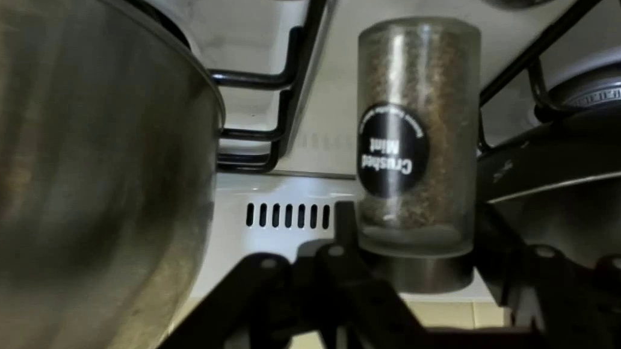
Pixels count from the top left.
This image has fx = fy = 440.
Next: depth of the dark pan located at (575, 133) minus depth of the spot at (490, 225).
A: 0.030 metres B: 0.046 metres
B
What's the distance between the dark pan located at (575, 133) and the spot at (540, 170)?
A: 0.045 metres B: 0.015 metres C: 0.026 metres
C
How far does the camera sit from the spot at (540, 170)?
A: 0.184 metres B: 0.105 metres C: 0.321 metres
A
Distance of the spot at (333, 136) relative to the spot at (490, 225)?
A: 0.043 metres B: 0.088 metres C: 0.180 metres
C
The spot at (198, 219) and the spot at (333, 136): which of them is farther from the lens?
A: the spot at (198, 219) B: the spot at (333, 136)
B
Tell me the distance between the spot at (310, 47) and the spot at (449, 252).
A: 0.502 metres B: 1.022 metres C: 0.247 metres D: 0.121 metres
D
